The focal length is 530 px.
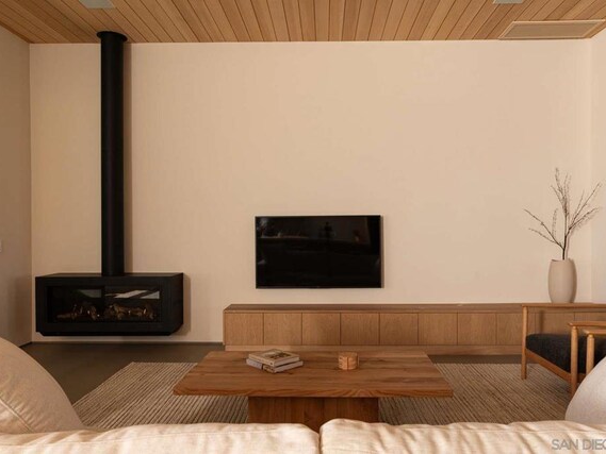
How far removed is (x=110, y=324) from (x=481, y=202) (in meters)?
3.66

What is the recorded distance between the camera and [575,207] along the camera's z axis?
16.4ft

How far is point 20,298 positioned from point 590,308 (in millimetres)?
5179

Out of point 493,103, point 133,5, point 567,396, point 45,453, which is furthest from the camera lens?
point 493,103

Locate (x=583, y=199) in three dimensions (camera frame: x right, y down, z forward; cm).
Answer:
(268, -26, 500)

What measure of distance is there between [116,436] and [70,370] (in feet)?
12.5

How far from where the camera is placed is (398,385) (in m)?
2.56

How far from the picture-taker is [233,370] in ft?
9.51

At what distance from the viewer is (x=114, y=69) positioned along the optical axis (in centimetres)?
500

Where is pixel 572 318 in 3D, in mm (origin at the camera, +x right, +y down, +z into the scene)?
(2340, 796, 4543)

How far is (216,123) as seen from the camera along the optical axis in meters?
5.19

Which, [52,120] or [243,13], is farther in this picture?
[52,120]

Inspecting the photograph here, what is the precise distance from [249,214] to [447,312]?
2.07 metres

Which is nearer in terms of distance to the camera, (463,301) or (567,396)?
(567,396)

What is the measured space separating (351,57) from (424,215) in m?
1.68

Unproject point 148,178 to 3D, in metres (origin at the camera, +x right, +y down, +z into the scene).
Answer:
(-1.51, -0.48, 5.23)

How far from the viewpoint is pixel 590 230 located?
500cm

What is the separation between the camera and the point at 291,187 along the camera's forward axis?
5.17 metres

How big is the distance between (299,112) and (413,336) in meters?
2.37

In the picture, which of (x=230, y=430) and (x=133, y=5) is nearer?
(x=230, y=430)

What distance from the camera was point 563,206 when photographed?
16.4 ft

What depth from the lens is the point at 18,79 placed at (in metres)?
5.10

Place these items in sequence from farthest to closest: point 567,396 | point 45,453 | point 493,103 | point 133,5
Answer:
point 493,103 → point 133,5 → point 567,396 → point 45,453
